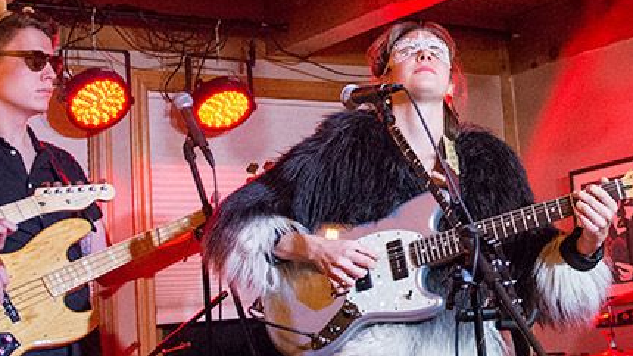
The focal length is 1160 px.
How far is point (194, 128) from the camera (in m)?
3.371
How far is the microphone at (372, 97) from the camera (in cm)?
287.7
